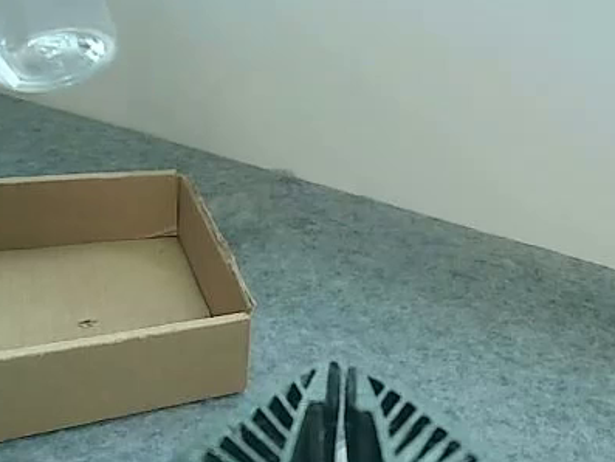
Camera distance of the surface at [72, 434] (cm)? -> I'd say 28.5 centimeters.
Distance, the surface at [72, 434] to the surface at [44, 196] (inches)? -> I get 5.8 inches.
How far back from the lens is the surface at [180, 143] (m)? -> 0.549 meters, roughly.
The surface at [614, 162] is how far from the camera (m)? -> 0.405 meters, roughly.
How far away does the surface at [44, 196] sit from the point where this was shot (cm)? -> 38.6 centimeters, roughly.
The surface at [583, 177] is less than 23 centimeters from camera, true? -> no
